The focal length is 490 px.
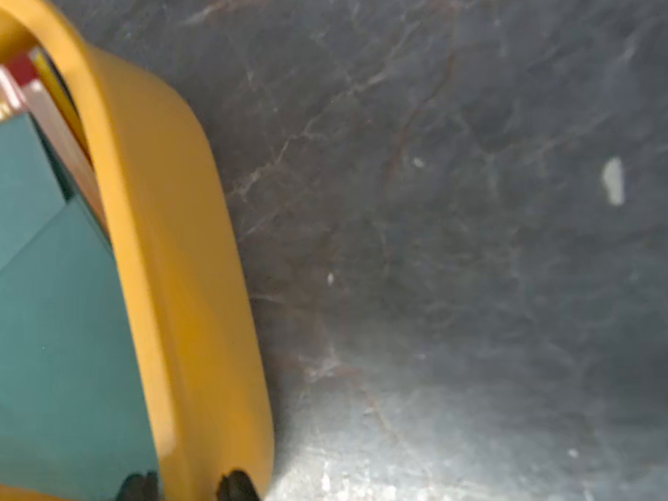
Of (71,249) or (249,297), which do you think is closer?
(71,249)

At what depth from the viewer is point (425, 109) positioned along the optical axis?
0.422 feet

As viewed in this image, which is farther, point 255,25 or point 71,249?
point 255,25

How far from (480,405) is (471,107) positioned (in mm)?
66

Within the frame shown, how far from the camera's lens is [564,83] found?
0.399 feet

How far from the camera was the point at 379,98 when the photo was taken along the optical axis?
0.429 feet

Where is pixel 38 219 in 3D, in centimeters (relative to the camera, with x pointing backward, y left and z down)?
(-9.8, 6.6, -0.6)

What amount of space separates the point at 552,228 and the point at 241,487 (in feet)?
0.278

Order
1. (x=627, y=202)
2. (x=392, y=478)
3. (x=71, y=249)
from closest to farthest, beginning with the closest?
(x=71, y=249) < (x=627, y=202) < (x=392, y=478)

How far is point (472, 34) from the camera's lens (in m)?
0.124

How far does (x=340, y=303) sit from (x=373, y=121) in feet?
0.150

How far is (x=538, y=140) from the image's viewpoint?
0.124m

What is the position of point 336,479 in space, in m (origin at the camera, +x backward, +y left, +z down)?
(-0.147, 0.001, 0.059)

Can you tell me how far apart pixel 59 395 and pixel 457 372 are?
0.346 feet

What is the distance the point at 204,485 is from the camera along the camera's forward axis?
88 mm

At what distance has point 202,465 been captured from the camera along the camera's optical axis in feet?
0.289

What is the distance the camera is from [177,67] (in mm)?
143

